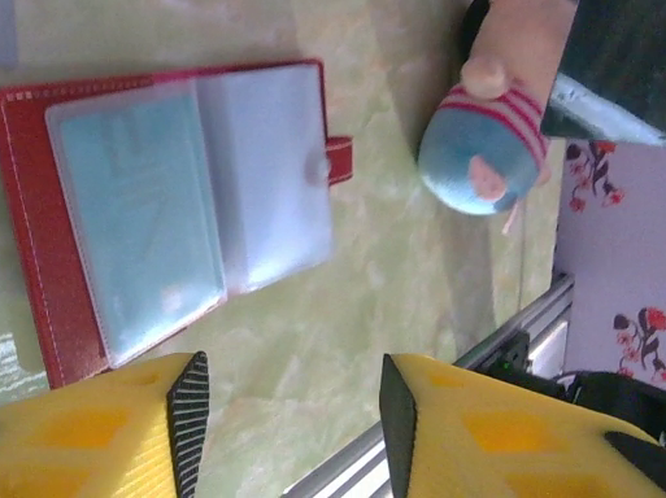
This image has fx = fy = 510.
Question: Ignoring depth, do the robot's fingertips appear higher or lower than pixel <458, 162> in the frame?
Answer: The robot's fingertips are lower in the frame.

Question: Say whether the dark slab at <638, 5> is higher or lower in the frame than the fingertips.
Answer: In the frame, the dark slab at <638, 5> appears higher than the fingertips.

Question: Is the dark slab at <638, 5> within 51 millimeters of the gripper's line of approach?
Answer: Nope

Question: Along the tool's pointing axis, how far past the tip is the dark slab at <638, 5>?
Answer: That'd be 10.2 centimeters.

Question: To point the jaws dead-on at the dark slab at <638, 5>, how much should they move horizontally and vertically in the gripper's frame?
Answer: Shift 10.9 centimeters to the right and 4.4 centimeters up.

